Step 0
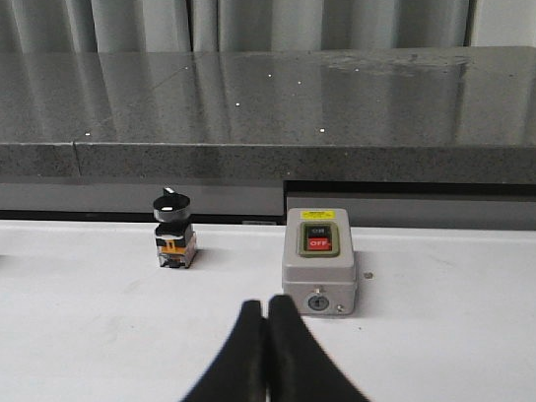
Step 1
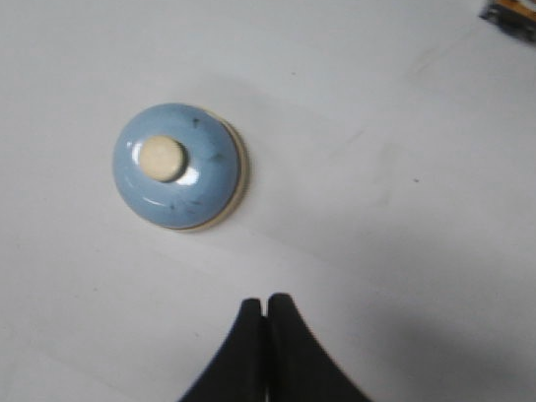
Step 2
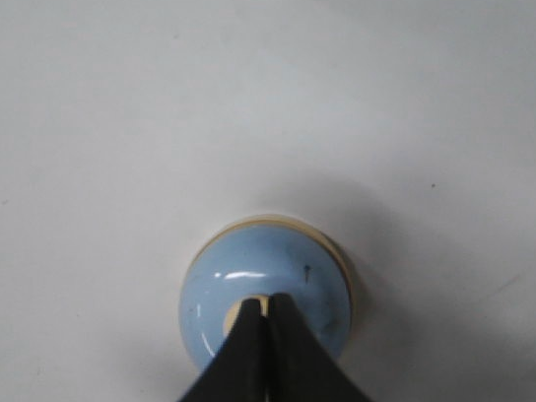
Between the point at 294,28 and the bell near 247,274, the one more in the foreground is the bell near 247,274.
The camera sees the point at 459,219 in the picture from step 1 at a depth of 240 millimeters.
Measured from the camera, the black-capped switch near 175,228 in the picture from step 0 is 446 millimeters away.
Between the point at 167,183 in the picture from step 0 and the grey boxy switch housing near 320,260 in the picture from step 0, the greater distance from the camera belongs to the point at 167,183 in the picture from step 0.
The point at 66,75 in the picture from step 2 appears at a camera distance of 194 millimeters.
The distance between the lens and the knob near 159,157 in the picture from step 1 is 210 millimeters.
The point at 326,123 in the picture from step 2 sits 187 millimeters from the camera.
